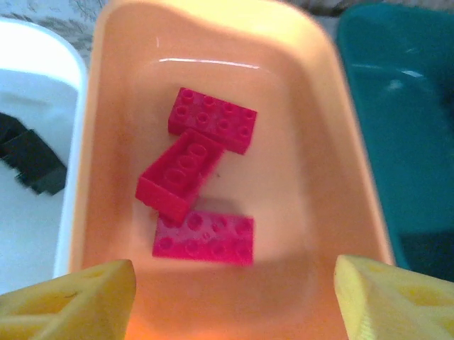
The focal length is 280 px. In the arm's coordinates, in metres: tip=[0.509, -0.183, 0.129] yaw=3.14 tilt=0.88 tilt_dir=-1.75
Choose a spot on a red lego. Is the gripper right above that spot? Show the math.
Red lego: pixel (225, 122)
Going straight down, the gripper lands at: (202, 280)
Offset right in the picture ≈ 0.011 m
Offset up in the picture ≈ 0.110 m
Picture right, in the arm's axes = (cos(yaw), sin(yaw)) = (cos(3.14), sin(3.14)) = (-1.000, 0.002)
Picture up, in the arm's axes = (-sin(yaw), cos(yaw)) = (-0.002, -1.000)
Move = offset right × picture right + offset up × picture up = 0.011 × (-1.000, 0.002) + 0.110 × (-0.002, -1.000) = (-0.011, -0.110) m
Goal = tip + move = (0.509, -0.183) + (-0.011, -0.110) = (0.498, -0.293) m
Distance to move = √((-0.011)² + (-0.110)²) = 0.111 m
Lined up (within 0.02 m)? 0.111 ≥ 0.02, so no
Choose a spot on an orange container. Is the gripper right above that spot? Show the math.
Orange container: pixel (257, 54)
Going straight down, the gripper lands at: (202, 280)
Offset right in the picture ≈ 0.040 m
Offset up in the picture ≈ 0.182 m
Picture right, in the arm's axes = (cos(yaw), sin(yaw)) = (cos(3.14), sin(3.14)) = (-1.000, 0.002)
Picture up, in the arm's axes = (-sin(yaw), cos(yaw)) = (-0.002, -1.000)
Move = offset right × picture right + offset up × picture up = 0.040 × (-1.000, 0.002) + 0.182 × (-0.002, -1.000) = (-0.040, -0.182) m
Goal = tip + move = (0.509, -0.183) + (-0.040, -0.182) = (0.469, -0.365) m
Distance to move = √((-0.040)² + (-0.182)²) = 0.186 m
Lined up (within 0.02 m)? 0.186 ≥ 0.02, so no
